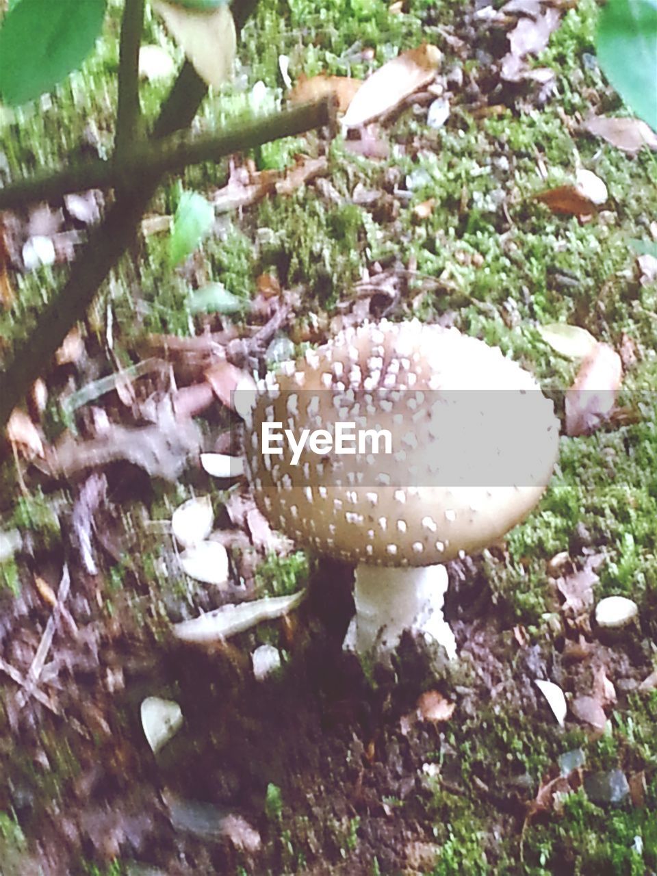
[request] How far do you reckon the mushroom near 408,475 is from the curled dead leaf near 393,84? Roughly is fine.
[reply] 9 in
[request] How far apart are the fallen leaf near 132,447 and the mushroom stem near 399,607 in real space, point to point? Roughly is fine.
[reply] 4 in
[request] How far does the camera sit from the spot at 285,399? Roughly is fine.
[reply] 14 in
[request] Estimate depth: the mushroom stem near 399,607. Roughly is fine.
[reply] 15 in
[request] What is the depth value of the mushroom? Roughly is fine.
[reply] 13 in
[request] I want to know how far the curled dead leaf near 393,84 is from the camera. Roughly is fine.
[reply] 20 in
